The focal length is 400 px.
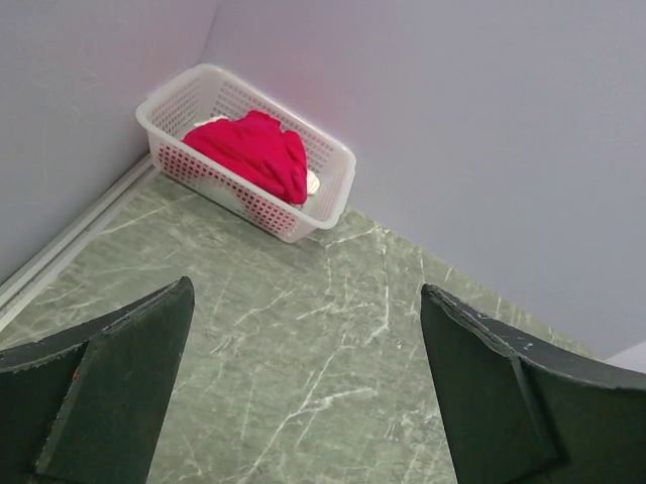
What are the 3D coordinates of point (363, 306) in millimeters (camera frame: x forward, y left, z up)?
(707, -76, -110)

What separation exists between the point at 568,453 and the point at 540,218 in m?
0.86

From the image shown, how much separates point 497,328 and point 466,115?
0.70 meters

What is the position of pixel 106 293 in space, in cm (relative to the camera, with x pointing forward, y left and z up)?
(49.8, 27.3, -6.3)

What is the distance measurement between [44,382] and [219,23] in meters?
0.77

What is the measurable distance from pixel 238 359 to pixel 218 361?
0.092 feet

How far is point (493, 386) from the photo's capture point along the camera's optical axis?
0.284ft

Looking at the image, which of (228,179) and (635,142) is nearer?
(228,179)

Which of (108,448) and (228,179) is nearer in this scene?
(108,448)

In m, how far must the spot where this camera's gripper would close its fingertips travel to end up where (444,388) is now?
0.06

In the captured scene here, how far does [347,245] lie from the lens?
787 millimetres

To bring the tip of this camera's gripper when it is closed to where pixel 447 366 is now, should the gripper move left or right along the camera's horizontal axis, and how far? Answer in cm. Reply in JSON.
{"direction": "right", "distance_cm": 4.3}

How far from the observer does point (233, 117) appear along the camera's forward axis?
785 mm

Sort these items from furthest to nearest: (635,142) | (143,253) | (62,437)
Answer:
(635,142) → (143,253) → (62,437)

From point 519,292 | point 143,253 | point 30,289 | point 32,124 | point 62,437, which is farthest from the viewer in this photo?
point 519,292

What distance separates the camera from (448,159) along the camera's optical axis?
0.77m

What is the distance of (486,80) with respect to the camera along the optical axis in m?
0.67

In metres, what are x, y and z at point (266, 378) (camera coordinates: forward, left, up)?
(0.535, 0.074, -0.182)

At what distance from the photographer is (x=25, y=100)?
36.3 cm

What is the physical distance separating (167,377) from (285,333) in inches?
18.73

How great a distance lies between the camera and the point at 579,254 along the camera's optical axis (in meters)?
0.84

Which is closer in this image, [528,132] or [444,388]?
[444,388]

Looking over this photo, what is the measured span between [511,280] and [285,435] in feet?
2.19

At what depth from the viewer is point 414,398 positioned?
25.00 inches

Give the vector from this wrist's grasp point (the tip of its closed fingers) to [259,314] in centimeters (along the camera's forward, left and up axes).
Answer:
(44.2, 8.6, -8.6)

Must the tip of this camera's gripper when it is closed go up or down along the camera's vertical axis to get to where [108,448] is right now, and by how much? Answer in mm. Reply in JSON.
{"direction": "down", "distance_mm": 30}

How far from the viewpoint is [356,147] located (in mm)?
795
